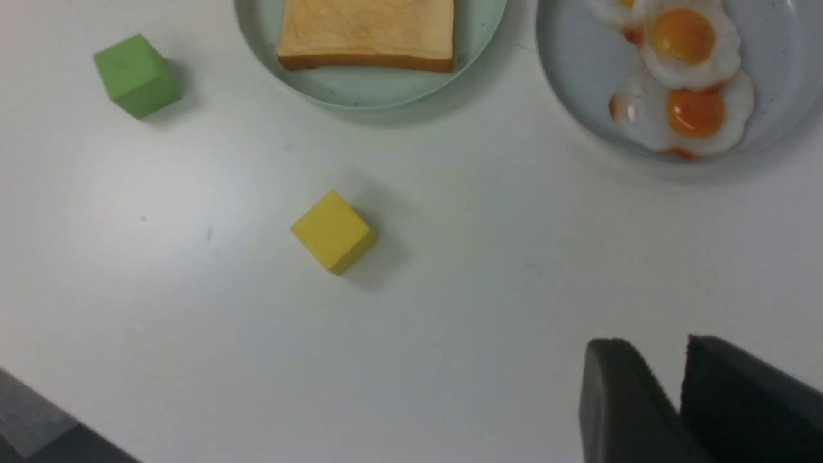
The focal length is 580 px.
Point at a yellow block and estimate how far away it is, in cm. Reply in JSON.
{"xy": [335, 235], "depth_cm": 34.5}
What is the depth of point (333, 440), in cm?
35.7
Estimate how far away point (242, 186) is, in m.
0.390
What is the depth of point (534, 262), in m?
0.372
